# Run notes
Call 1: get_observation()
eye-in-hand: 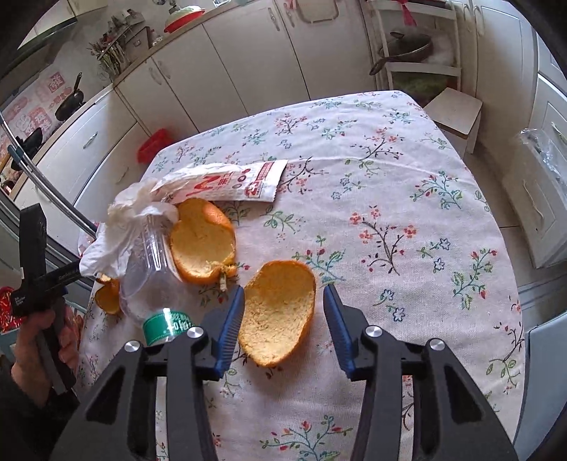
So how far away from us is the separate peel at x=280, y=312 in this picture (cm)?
13.4 cm
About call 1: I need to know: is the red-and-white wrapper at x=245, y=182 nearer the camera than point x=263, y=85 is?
Yes
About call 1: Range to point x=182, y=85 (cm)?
93.0 cm
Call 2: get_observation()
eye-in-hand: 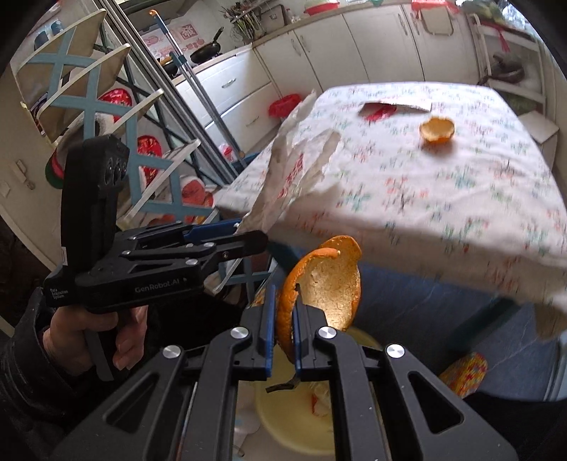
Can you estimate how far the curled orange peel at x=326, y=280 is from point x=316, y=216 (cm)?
11.0 cm
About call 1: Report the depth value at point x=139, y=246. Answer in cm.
15.1 cm
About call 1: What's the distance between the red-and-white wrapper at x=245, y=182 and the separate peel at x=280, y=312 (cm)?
14.0 cm
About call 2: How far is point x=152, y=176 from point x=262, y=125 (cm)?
122.0 cm
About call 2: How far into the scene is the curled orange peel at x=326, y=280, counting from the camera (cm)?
13.1 cm
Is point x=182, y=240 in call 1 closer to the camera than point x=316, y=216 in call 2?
Yes
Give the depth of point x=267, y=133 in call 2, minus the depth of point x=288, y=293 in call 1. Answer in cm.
136.1 cm
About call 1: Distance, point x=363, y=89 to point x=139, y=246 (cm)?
120.8 cm
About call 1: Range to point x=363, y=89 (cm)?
89.6 cm
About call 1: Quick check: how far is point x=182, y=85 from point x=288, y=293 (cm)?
134.0 cm
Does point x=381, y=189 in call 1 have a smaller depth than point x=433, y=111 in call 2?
Yes
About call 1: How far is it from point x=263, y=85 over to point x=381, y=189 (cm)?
111.2 cm
